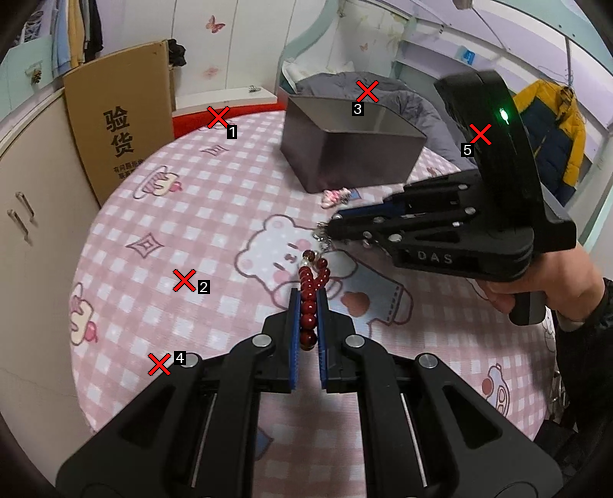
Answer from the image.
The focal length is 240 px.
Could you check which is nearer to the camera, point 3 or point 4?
point 4
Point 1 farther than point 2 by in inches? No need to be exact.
40 inches
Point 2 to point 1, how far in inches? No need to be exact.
52 inches
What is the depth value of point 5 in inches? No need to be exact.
3 inches
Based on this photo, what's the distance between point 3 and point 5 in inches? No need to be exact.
57 inches
